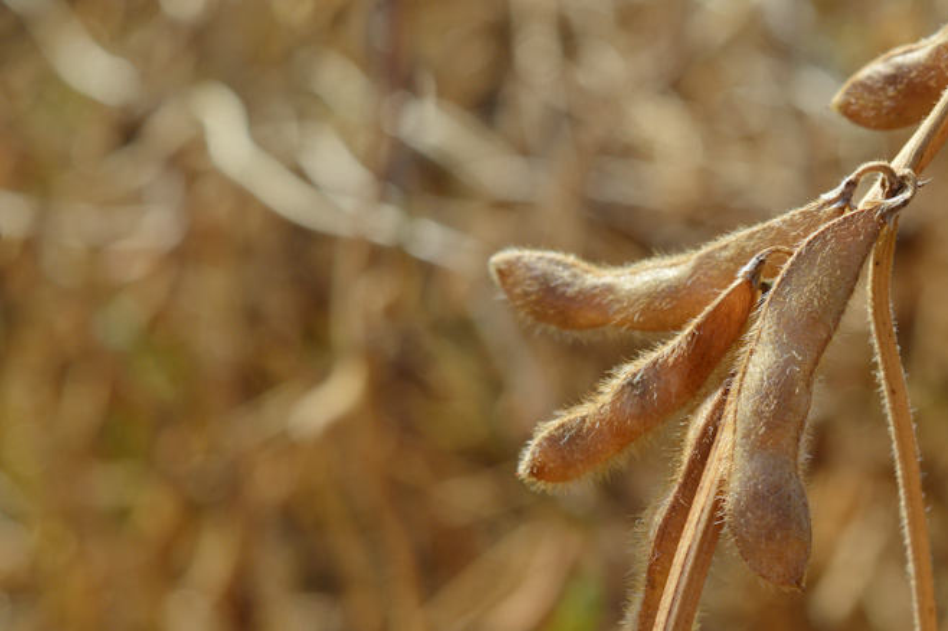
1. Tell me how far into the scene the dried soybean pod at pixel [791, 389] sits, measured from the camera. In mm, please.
Roughly 168 mm from the viewpoint.
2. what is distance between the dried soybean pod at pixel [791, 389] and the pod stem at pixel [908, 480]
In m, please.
0.025 m or so.
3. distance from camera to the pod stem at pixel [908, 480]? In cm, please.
18.5 cm.
